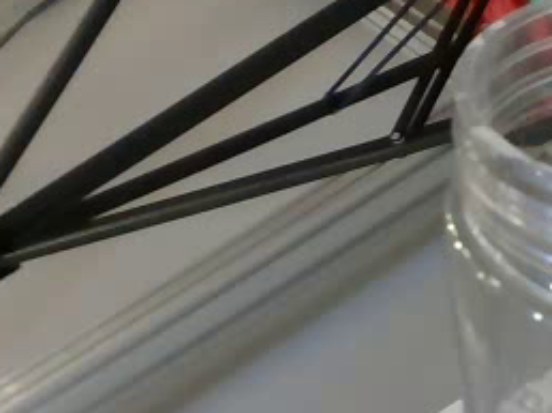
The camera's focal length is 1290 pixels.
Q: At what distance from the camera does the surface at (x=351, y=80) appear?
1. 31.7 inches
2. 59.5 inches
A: 2. 59.5 inches
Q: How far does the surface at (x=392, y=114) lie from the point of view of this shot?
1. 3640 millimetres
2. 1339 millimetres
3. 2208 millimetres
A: 2. 1339 millimetres
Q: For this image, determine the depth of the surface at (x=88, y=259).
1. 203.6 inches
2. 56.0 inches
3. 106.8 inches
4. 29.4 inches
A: 2. 56.0 inches
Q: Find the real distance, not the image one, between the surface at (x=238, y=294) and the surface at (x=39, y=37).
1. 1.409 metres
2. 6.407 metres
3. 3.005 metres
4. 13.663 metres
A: 1. 1.409 metres
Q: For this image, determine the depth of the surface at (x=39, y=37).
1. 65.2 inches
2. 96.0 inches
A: 2. 96.0 inches
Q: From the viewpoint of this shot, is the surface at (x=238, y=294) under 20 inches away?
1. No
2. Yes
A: 1. No
